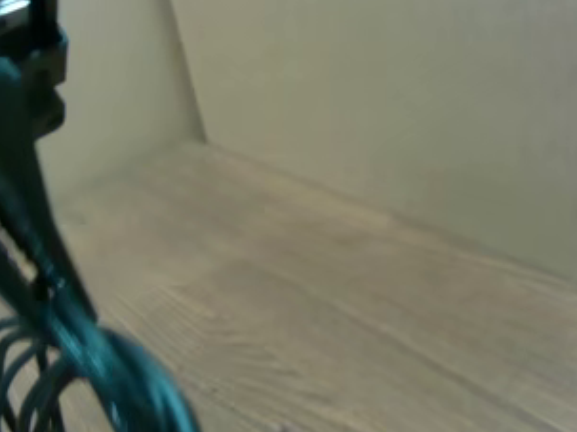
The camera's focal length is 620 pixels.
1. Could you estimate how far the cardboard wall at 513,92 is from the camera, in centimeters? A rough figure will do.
Its depth is about 57 centimeters.
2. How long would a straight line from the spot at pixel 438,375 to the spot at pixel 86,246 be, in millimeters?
About 538 millimeters apart.
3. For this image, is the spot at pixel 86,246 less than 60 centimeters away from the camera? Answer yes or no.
No.
